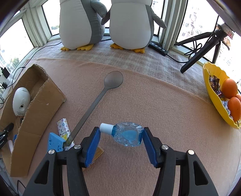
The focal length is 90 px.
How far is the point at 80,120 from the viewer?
0.150 meters

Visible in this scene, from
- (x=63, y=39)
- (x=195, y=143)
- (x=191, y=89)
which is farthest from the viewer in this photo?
(x=63, y=39)

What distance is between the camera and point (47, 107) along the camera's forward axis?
0.414ft

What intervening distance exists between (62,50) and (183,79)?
1.381 feet

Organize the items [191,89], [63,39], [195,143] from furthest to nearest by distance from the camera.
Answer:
[63,39], [191,89], [195,143]

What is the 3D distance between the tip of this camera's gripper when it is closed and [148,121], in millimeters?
50

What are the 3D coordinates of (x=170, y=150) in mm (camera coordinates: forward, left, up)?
(67, -44, -41)

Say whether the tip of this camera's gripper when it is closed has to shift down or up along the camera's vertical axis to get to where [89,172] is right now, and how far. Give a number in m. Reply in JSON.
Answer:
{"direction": "down", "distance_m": 0.070}

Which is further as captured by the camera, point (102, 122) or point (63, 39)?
point (63, 39)

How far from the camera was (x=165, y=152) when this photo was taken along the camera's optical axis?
6.7 cm

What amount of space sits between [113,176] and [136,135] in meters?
0.077

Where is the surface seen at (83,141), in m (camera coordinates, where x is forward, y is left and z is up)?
(0.084, 0.037, -0.037)

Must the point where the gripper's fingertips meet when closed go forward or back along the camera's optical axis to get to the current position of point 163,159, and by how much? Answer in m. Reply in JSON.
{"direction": "back", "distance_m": 0.067}

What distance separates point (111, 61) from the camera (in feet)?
0.707

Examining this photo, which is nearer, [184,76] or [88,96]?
[88,96]

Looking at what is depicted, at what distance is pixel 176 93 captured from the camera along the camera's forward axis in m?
0.172

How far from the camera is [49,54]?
273 mm

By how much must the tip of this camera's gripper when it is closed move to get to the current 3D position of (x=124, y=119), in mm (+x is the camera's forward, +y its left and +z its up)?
(21, -4, 13)

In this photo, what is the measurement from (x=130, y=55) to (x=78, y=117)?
199 mm

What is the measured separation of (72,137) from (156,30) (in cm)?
39.4

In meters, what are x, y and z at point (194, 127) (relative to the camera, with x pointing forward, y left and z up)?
(0.138, -0.145, -0.045)

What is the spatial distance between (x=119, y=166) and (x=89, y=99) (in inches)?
4.93

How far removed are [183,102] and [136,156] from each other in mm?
139

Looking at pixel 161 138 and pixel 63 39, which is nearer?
pixel 161 138

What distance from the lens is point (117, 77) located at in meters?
0.184

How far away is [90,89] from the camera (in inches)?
6.98

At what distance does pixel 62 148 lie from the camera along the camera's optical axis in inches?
4.47
